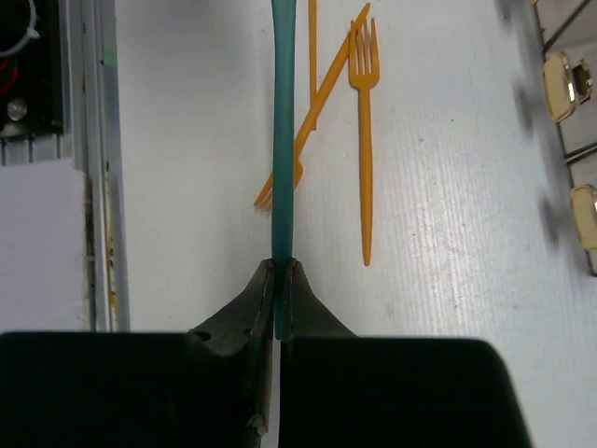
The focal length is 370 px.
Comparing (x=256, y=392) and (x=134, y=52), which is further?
(x=134, y=52)

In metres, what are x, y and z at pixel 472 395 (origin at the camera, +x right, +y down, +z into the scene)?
(0.015, 0.014, 0.030)

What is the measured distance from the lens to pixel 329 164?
27.6 centimetres

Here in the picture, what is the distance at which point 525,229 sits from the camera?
24.7cm

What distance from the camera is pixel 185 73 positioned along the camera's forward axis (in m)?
0.305

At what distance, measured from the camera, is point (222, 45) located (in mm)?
300

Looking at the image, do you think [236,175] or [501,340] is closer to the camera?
[501,340]

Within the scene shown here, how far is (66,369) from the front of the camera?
0.032m

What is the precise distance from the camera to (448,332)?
252mm

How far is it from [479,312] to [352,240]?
100mm

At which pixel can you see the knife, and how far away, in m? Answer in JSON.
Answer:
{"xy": [283, 140], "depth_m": 0.136}

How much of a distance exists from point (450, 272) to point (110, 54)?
0.338m

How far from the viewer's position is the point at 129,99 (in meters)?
0.314

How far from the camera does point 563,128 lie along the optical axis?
0.791ft

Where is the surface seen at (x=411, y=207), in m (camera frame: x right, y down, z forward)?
(0.081, -0.016, 0.263)

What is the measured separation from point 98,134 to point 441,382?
358mm

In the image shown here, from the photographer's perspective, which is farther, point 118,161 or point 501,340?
point 118,161

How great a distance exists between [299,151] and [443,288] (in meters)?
0.144
